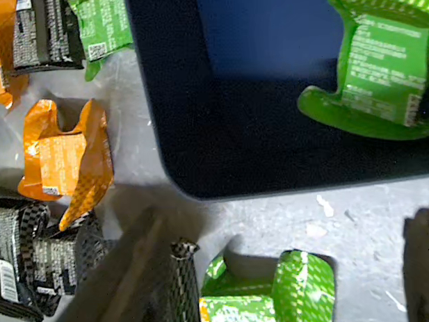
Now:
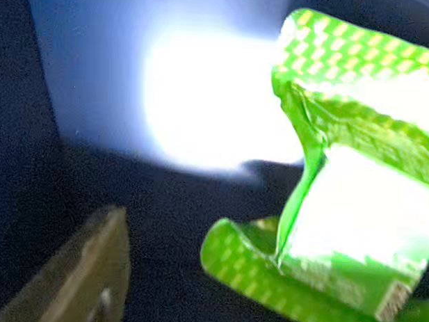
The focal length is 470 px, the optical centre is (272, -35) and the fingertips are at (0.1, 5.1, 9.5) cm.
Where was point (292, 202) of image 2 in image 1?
[341, 58]
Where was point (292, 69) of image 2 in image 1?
out of view
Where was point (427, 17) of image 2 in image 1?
out of view
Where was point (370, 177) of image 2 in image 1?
[382, 31]
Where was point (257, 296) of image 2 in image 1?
[334, 123]
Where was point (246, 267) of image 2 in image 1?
[326, 107]
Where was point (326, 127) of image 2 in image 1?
[354, 9]
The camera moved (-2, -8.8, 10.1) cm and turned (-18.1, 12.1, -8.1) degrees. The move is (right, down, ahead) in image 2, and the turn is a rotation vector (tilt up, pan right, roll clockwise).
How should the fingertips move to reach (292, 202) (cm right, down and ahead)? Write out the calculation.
In image 1: (341, 58)
Lens distortion: small
With the camera's turn undone = (341, 58) rotated by (18.1, -12.1, 8.1) degrees = (237, -91)
Shift in y = -91 − 202 = -293 px
Pixels from centre = -91 − (-35) = -56 px
Depth = (focal length × move down − pixels from centre × move ahead) / shift = (470 × (-8.8) − (-56) × 10.1) / (-293) = (-4136 − (-565.6)) / (-293) = -3570.4 / (-293) = 12.2 cm
Right of the camera ≈ 0.5 cm
Down from the camera ≈ 5.8 cm
From the fingertips = (right, down, depth) − fingertips = (0.5, 5.8, 12.2) − (0.1, 5.1, 9.5) = (0.4, 0.7, 2.7) cm
If I closed now, would that point be between the fingertips? no
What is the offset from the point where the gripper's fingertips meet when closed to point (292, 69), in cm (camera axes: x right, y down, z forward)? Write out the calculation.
In image 1: out of view, so can't triangulate
Estimated depth ≈ 12.3 cm
Right of the camera ≈ 0.5 cm
Down from the camera ≈ 2.5 cm
From the fingertips = (right, down, depth) − fingertips = (0.5, 2.5, 12.3) − (0.1, 5.1, 9.5) = (0.4, -2.6, 2.8) cm
If I closed now, would that point be between the fingertips? no
